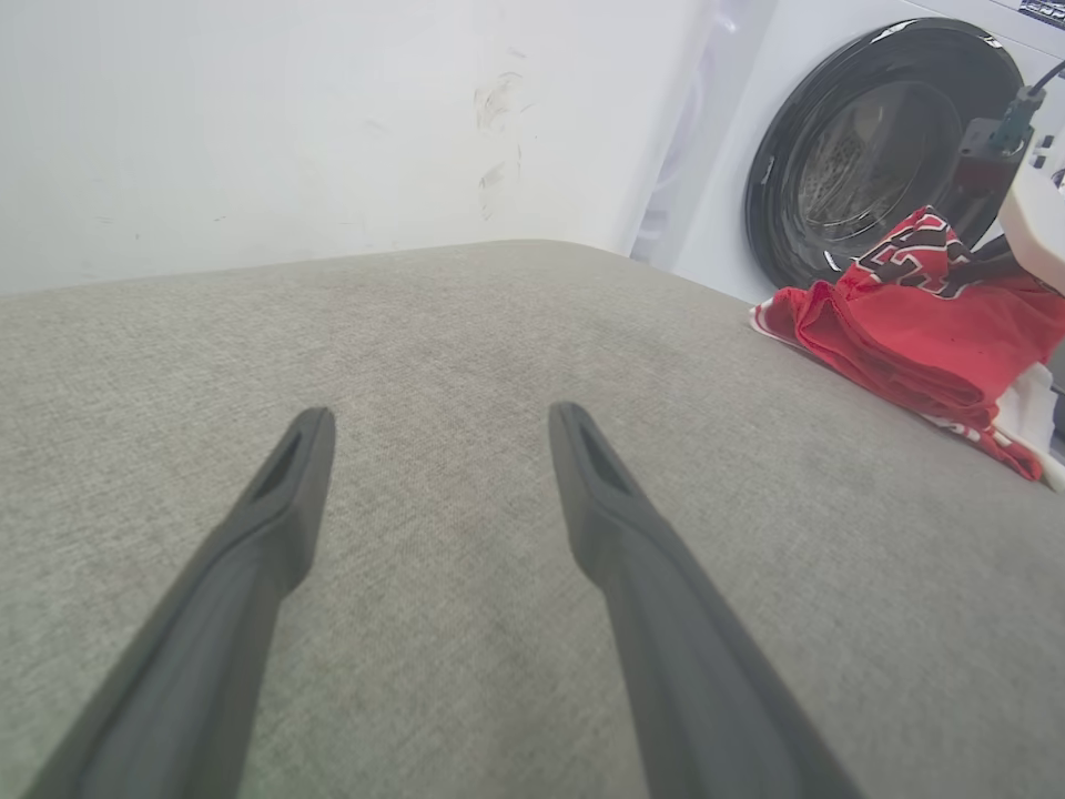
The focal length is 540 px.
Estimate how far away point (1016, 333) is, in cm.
29.3
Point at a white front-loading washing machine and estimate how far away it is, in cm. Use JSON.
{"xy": [871, 76], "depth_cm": 76.5}
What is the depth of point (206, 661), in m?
0.061
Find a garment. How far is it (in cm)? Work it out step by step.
Location: (930, 325)
Endpoints: (893, 402), (971, 260)
Size in pixels = sqrt((971 - 893)^2 + (402 - 260)^2) = 162 px
Actual size: about 9.5 cm
Depth = focal length * actual size / size in pixels = 540 * 9.5 / 162 = 31.7 cm
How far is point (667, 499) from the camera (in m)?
0.190
